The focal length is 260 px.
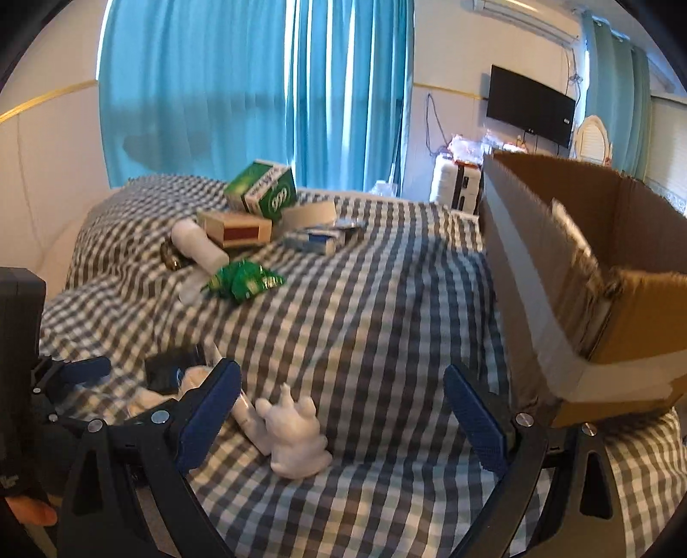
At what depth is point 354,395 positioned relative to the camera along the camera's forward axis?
20.1 cm

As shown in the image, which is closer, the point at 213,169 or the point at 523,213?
the point at 523,213

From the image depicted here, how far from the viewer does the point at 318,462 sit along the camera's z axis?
0.17 metres

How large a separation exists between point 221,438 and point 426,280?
250mm

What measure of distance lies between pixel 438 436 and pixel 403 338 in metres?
0.09

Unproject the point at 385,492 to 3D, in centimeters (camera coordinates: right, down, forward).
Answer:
(3.0, 14.2, 14.2)

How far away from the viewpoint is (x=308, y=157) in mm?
2008

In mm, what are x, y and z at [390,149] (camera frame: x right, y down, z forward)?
(359, -1046, 1809)

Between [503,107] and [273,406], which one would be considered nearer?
[273,406]

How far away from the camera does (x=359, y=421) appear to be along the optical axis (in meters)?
0.20

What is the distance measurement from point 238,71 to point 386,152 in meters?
1.22

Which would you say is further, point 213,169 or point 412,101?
point 412,101

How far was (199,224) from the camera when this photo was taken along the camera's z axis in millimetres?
336

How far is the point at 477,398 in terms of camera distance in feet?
0.26

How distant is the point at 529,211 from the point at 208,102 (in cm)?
140.8

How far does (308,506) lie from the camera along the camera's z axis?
13.6 cm

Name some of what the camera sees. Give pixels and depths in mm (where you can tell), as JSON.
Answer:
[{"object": "checked cover", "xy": [387, 300], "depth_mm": 236}, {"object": "cardboard box", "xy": [601, 274]}]

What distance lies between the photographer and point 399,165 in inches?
72.31
